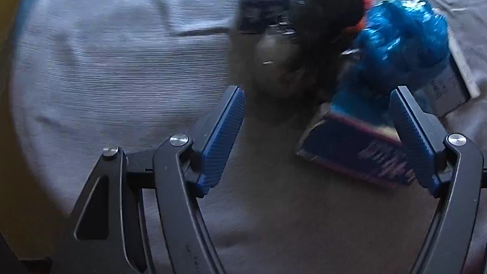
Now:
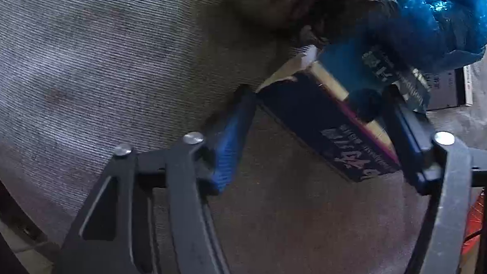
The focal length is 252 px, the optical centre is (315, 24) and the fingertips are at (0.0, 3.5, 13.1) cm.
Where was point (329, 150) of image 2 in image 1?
[373, 169]
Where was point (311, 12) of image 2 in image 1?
[318, 78]
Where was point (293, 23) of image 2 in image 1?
[307, 90]
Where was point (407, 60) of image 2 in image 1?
[384, 89]
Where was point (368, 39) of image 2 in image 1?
[356, 83]
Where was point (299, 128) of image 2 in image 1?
[340, 159]
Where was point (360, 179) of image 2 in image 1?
[407, 182]
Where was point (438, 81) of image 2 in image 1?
[445, 86]
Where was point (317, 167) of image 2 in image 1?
[365, 186]
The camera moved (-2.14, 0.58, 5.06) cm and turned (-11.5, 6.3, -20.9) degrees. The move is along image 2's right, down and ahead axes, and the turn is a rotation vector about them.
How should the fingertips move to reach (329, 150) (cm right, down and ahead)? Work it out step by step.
Same point in image 1: (373, 169)
Lens distortion: too large to triangulate
Depth ≈ 12.0 cm
Right of the camera ≈ 0.7 cm
Down from the camera ≈ 6.6 cm
From the fingertips = (right, down, depth) - fingertips = (0.7, 6.6, 12.0) - (0.0, 3.5, 13.1) = (0.7, 3.1, -1.1) cm
Between the fingers? no
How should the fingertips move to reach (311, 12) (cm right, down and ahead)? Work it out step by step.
Same point in image 1: (318, 78)
Lens distortion: small
Without the rotation = (318, 78) rotated by (11.5, -6.3, 20.9) degrees = (281, 20)
Parallax in x = 281 - 311 = -30 px
Pixels from centre = 281 - 315 = -34 px
Depth = (focal length · move right - pixels from centre · move ahead) / parallax = (252 · (-2.14) - (-34) · 5.06) / (-30) = (-539.28 - (-172.04)) / (-30) = -367.24 / (-30) = 12.2 cm
Right of the camera = (x - centre x) · depth / focal length = (311 - 315) · 12.2 / 252 = -0.2 cm
Down from the camera = (y - centre y) · depth / focal length = (12 - 24) · 12.2 / 252 = -0.6 cm
From the fingertips = (right, down, depth) - fingertips = (-0.2, -0.6, 12.2) - (0.0, 3.5, 13.1) = (-0.2, -4.1, -0.9) cm
Between the fingers? no
